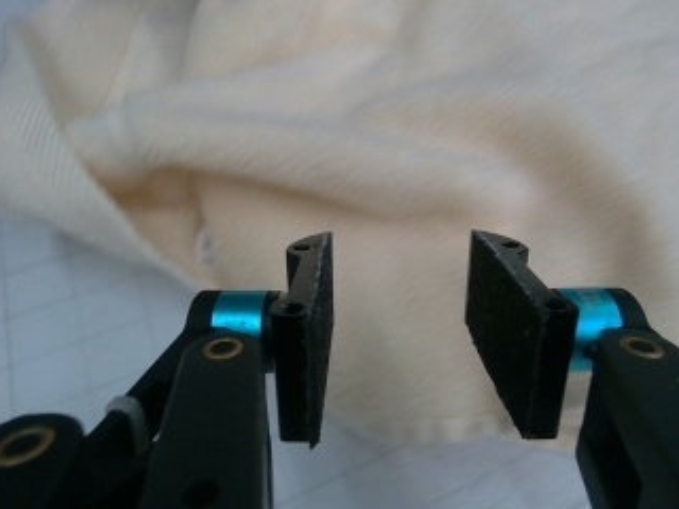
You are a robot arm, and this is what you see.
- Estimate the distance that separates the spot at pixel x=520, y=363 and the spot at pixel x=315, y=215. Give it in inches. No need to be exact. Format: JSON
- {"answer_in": 5}
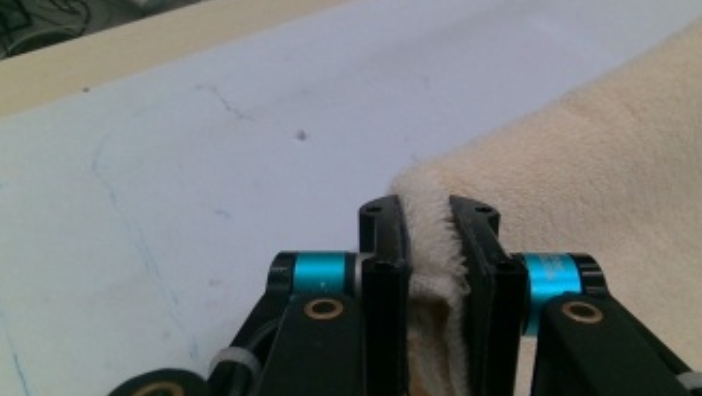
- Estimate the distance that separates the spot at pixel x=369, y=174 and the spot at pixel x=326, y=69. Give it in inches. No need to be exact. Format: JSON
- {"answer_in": 3}
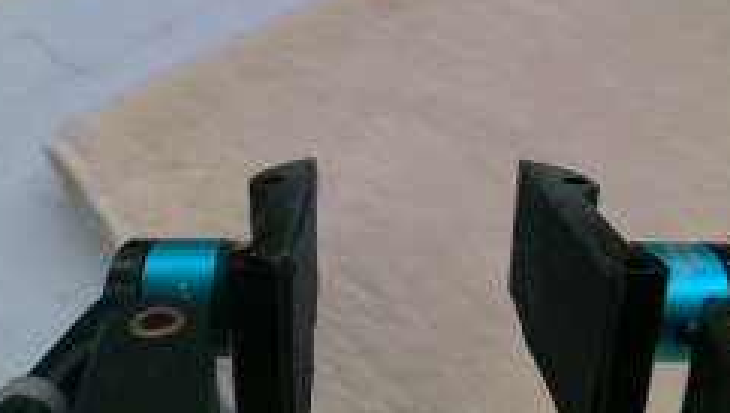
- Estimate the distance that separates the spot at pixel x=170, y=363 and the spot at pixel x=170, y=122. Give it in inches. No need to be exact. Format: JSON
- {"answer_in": 7}
